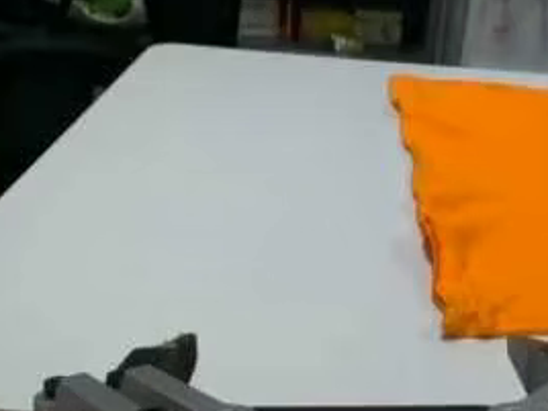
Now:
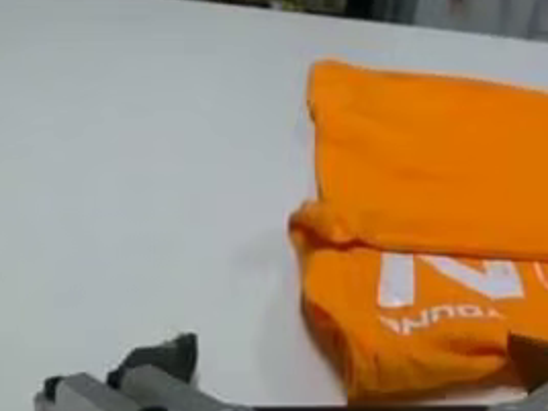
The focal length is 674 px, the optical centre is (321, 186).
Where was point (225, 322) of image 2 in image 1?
[350, 249]
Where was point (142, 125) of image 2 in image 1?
[279, 145]
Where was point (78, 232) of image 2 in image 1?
[259, 206]
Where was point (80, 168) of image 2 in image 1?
[250, 172]
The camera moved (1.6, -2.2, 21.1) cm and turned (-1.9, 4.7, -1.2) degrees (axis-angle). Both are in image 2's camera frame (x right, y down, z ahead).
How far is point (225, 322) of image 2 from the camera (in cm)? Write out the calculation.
Match in image 1: (350, 249)
Lens distortion: small
Corrected for the turn = (350, 249) rotated by (1.9, -4.7, 1.2) degrees = (294, 227)
Shift in y = 227 − 322 = -95 px
Pixels from centre = 227 − 186 = 41 px
Depth = (focal length × move down − pixels from centre × move ahead) ÷ shift = (674 × (-2.2) − 41 × 21.1) ÷ (-95) = (-1482.8 − 865.1) ÷ (-95) = -2347.9 ÷ (-95) = 24.7 cm
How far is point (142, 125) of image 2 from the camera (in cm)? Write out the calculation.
Match in image 1: (279, 145)
Lens distortion: small
Corrected for the turn = (279, 145) rotated by (1.9, -4.7, 1.2) degrees = (224, 121)
Shift in x = 224 − 142 = 82 px
Pixels from centre = 224 − 321 = -97 px
Depth = (focal length × move right − pixels from centre × move ahead) ÷ shift = (674 × 1.6 − (-97) × 21.1) ÷ 82 = (1078.4 − (-2046.7)) ÷ 82 = 3125.1 ÷ 82 = 38.1 cm
